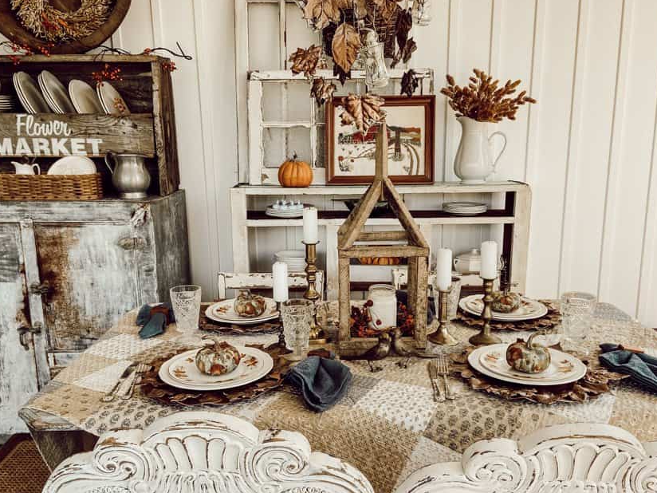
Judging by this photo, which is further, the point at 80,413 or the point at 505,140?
the point at 505,140

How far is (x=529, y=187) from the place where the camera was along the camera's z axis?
8.30 feet

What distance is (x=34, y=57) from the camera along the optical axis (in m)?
2.49

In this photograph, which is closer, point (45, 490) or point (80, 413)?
point (45, 490)

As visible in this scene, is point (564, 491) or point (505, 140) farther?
point (505, 140)

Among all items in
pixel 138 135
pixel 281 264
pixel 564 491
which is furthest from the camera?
pixel 138 135

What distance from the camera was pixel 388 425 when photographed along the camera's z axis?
46.0 inches

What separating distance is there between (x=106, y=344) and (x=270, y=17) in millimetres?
1742

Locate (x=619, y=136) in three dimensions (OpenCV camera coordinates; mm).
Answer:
(1405, -532, 2717)

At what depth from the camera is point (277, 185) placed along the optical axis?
2.66 meters

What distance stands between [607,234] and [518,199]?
62cm

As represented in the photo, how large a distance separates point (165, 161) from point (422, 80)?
1225mm

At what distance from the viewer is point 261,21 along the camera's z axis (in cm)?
266

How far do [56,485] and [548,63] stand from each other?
8.71 ft

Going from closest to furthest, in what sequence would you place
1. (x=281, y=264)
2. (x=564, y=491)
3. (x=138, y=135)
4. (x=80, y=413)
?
(x=564, y=491) < (x=80, y=413) < (x=281, y=264) < (x=138, y=135)

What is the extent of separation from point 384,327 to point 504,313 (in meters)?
0.44

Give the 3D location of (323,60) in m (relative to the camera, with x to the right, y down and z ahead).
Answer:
(-0.02, -0.78, 2.38)

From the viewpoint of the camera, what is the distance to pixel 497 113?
8.14 feet

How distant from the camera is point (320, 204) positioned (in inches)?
109

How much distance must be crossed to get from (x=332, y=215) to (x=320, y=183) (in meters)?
0.17

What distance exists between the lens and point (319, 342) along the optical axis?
157 cm

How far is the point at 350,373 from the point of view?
1305 millimetres

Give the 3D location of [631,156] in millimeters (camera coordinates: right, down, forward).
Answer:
(1475, -436, 2738)
